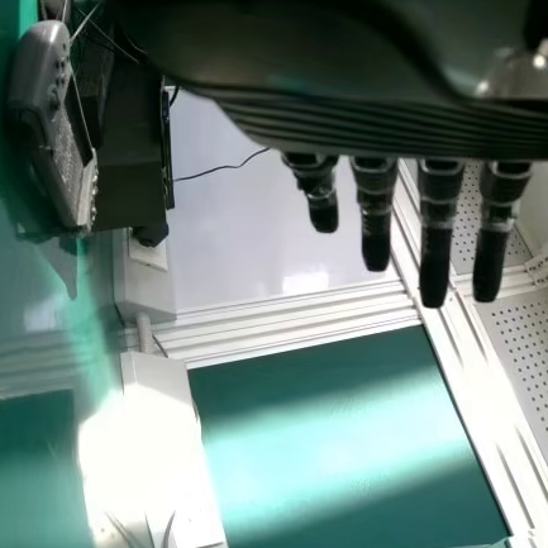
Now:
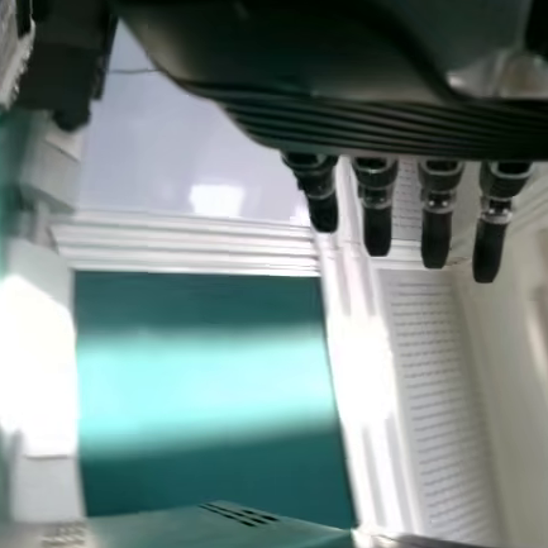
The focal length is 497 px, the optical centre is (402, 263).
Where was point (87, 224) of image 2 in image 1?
[192, 326]
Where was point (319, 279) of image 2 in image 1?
[423, 325]
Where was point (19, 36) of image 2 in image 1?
[84, 162]
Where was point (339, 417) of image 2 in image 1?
[476, 449]
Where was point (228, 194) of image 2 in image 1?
[314, 270]
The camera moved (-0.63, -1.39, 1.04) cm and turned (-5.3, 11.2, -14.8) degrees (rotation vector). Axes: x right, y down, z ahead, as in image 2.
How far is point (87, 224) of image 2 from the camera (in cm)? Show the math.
Same point in image 1: (192, 326)
Lens distortion: too large to triangulate
Depth ≈ 66.6 cm
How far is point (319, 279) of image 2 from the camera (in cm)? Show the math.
Same point in image 1: (423, 325)
Lens distortion: small
Corrected for the turn = (423, 325) rotated by (5.3, -11.2, 14.8) degrees = (316, 270)
Shift in y = 270 - 279 = -9 px, too small to triangulate
Depth ≈ 86.9 cm
